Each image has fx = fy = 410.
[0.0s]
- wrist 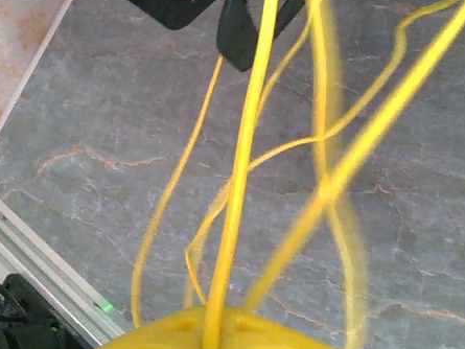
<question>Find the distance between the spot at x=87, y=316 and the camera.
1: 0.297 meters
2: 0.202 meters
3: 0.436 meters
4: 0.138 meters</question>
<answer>3</answer>
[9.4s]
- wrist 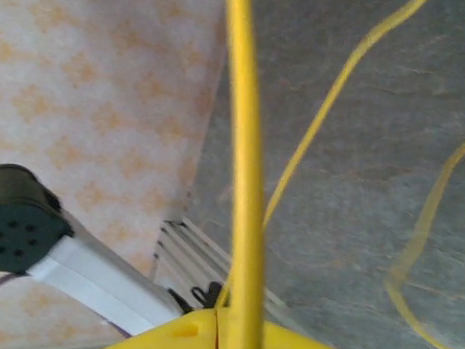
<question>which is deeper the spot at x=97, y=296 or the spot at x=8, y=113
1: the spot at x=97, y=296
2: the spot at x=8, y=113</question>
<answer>2</answer>
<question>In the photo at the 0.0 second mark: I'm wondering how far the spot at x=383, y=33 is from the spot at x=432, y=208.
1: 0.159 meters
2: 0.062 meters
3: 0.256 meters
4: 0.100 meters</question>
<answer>1</answer>
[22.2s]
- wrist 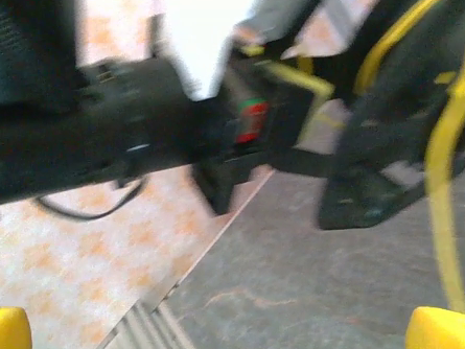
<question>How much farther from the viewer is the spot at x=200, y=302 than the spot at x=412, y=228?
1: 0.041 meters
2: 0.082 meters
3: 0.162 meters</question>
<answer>3</answer>
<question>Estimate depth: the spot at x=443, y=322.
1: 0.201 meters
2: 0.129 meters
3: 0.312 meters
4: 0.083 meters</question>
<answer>4</answer>
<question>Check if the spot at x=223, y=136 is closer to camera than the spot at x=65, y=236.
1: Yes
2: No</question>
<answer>1</answer>
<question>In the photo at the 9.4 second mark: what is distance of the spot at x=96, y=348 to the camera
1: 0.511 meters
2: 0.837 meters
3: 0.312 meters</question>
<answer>2</answer>
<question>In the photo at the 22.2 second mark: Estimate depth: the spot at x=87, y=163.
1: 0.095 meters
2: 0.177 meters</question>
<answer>2</answer>
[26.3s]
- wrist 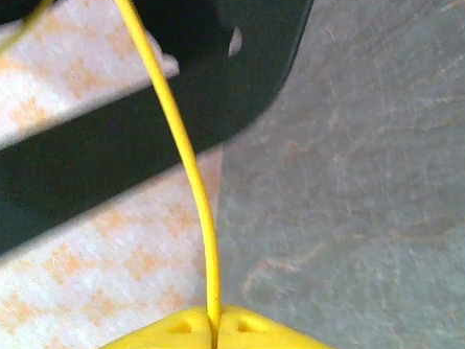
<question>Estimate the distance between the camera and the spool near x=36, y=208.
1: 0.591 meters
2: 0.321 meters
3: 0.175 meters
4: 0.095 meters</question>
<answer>4</answer>
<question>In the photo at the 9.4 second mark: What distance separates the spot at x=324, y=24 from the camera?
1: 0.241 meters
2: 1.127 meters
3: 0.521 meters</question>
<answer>3</answer>
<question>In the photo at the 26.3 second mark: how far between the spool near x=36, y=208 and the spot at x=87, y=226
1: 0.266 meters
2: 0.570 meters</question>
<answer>2</answer>
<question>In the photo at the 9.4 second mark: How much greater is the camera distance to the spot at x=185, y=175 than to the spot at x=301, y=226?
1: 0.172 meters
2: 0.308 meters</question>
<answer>2</answer>
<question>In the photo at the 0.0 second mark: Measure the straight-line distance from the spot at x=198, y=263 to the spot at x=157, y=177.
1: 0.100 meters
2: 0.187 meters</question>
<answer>1</answer>
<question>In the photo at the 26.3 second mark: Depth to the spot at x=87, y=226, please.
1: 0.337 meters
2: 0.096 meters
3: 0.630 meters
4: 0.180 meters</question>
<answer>3</answer>
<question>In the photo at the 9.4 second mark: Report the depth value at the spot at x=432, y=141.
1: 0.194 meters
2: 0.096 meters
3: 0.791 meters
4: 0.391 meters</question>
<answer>4</answer>
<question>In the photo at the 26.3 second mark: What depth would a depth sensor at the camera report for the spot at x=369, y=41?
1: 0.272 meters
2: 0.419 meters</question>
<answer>2</answer>
